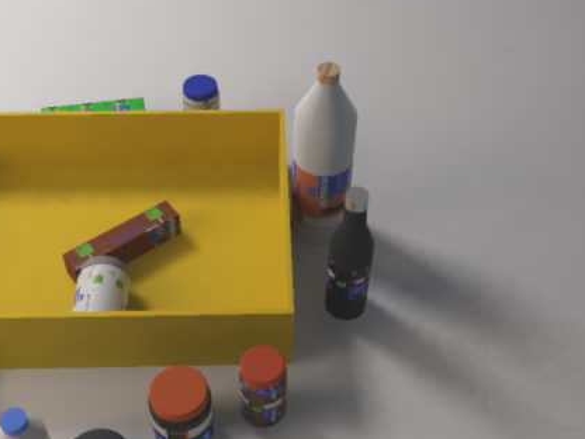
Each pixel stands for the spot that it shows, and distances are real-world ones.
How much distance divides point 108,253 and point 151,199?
162 millimetres

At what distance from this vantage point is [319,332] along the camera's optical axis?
1.194 metres

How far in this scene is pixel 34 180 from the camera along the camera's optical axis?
1.381 meters

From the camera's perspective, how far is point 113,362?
1139mm

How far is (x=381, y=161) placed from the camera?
56.43 inches

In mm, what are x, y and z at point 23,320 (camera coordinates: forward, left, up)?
(1059, 343, -128)

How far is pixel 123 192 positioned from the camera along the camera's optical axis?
53.84 inches

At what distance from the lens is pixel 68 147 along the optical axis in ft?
4.491

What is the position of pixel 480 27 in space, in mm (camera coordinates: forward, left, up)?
(1703, -383, 392)

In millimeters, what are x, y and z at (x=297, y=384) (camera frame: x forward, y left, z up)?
(1136, -7, -225)

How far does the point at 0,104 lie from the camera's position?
1.513 metres

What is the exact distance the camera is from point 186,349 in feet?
3.681

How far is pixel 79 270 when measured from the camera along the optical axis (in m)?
1.206
